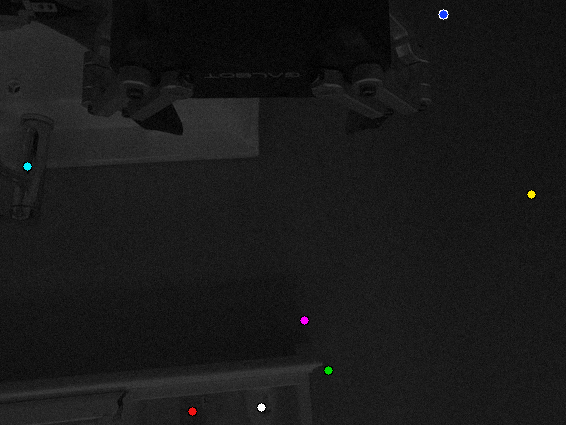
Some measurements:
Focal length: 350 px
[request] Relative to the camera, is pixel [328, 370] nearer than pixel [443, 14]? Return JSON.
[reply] {"estimate": true}
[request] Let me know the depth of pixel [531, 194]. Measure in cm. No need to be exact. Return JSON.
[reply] {"estimate_cm": 73}
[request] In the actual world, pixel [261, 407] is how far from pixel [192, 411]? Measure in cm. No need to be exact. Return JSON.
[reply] {"estimate_cm": 11}
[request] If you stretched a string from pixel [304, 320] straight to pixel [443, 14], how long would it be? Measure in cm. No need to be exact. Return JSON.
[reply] {"estimate_cm": 76}
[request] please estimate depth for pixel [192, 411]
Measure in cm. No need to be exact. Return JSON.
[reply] {"estimate_cm": 53}
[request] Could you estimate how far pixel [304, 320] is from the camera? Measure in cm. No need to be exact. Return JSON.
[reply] {"estimate_cm": 65}
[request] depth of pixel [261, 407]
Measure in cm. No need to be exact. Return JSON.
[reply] {"estimate_cm": 54}
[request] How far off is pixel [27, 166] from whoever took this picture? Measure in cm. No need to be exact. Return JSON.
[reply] {"estimate_cm": 59}
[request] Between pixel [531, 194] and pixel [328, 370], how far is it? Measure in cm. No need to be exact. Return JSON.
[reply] {"estimate_cm": 56}
